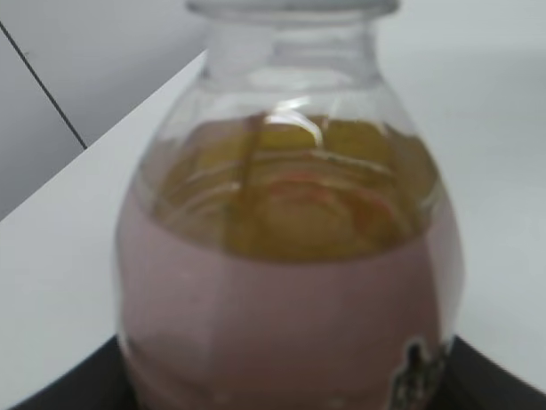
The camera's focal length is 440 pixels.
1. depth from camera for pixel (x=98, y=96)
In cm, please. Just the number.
55.0
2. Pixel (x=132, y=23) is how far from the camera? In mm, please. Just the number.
562
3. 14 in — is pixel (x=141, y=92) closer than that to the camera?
no
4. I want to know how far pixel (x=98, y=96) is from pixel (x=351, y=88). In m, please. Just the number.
0.323
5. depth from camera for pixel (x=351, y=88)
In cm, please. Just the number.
42.8
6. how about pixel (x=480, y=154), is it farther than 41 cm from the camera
no
